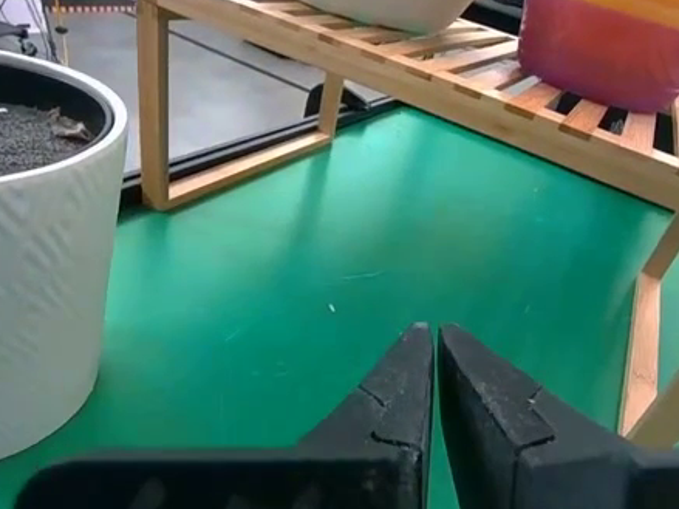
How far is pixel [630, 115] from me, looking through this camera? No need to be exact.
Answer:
26 centimeters
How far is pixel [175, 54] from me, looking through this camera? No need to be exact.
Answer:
343 centimeters
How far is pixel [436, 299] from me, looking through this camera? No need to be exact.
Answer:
37 centimeters
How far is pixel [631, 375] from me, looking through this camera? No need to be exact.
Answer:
33 centimeters
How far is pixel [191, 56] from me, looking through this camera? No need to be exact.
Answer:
347 centimeters
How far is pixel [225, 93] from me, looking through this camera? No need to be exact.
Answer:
303 centimeters
